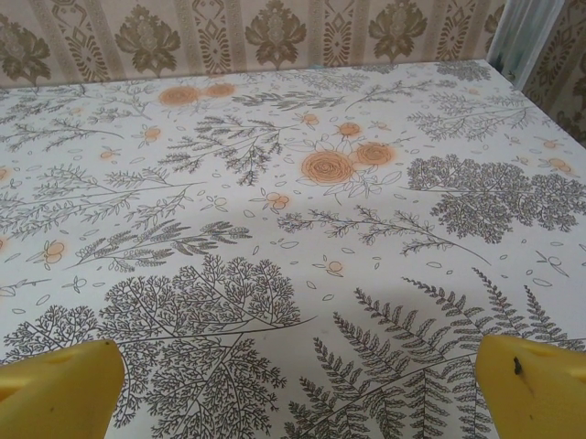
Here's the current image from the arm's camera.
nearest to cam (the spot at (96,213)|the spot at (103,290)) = The spot at (103,290).
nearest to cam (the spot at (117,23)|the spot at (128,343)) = The spot at (128,343).
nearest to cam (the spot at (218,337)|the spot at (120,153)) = The spot at (218,337).
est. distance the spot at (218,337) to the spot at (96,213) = 132 millimetres.
